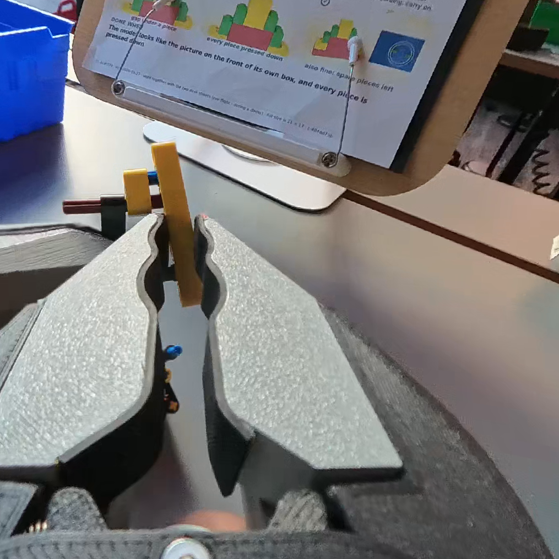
Question: Depth to the spot at x=28, y=439, please. Answer in mm. Tell me briefly.
Answer: Close to 62mm.

Question: Estimate the camera's range to the spot at x=186, y=291. Answer in mm. Tell me briefly.
Answer: 143mm, roughly.

Question: Tell me how far into the scene the spot at x=517, y=250 sits, measured from the camera. Answer in mm. Tell me briefly.
Answer: Looks like 462mm.

Question: depth of the spot at x=136, y=232
Answer in mm. Tell me briefly.
Answer: I'd estimate 116mm.

Question: Please tell me the depth of the spot at x=532, y=359 as seen from the camera. Answer in mm. Tell me briefly.
Answer: Maybe 351mm.

